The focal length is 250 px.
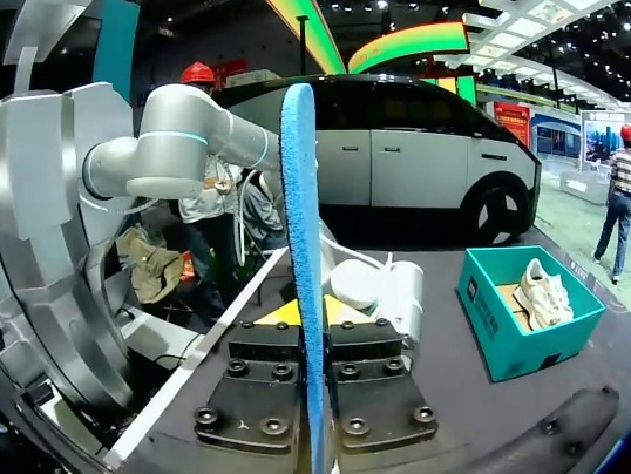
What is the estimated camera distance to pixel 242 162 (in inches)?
19.02

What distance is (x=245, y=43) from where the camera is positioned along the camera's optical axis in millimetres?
3790

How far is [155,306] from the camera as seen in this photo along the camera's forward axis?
1.471 metres

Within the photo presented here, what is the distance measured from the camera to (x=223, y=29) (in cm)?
361.9

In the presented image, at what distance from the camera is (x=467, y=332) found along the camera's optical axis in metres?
0.501

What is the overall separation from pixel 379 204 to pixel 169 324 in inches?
89.49

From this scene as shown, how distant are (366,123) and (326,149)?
1.678 feet

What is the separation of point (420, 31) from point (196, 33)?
492.3 centimetres

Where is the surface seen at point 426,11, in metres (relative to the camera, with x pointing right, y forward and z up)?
(2.450, 3.267, 4.755)

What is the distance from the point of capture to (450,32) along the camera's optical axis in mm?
3393

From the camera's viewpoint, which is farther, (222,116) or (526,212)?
(526,212)

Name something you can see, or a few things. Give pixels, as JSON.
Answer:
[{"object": "insole", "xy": [299, 208]}]

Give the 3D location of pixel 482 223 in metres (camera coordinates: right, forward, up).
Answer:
(1.938, 2.421, 0.101)

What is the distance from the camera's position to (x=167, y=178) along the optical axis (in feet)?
1.031

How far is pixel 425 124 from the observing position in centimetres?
225.4

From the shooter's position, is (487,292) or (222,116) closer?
(222,116)

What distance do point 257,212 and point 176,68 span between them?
469.1 cm

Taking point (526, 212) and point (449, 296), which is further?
point (526, 212)
